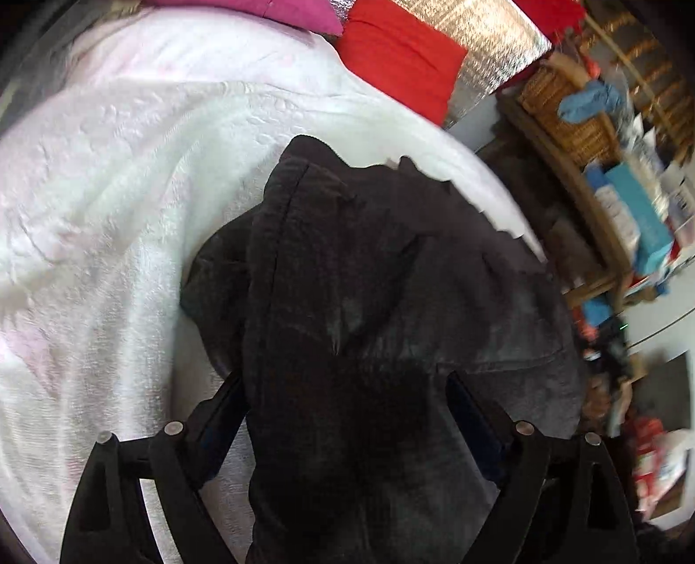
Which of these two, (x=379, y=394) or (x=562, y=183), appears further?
(x=562, y=183)

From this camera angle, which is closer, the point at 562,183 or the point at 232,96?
the point at 232,96

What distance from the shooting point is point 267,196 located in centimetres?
13.8

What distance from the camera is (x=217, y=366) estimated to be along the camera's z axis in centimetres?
11.3

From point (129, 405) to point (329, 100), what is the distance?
44.4 centimetres

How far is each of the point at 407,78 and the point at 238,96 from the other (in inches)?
21.40

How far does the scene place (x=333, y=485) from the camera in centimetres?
8.1

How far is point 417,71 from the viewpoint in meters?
0.563

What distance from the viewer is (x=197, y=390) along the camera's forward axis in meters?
0.108

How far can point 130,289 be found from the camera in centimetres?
10.4

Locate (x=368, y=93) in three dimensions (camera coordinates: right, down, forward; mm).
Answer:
(41, -378, 443)

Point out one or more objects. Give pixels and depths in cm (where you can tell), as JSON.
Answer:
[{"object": "large dark grey garment", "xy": [370, 283], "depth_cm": 13.7}, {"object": "white fleecy blanket", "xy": [106, 216]}, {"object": "pink pillow", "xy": [282, 11]}]

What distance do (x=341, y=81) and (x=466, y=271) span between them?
419 mm

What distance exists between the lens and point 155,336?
10.7 centimetres

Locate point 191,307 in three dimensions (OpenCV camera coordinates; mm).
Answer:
(-77, 12, 118)

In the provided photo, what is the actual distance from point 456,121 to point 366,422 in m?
1.117

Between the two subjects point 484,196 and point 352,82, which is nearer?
point 352,82

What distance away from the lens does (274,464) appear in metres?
0.081
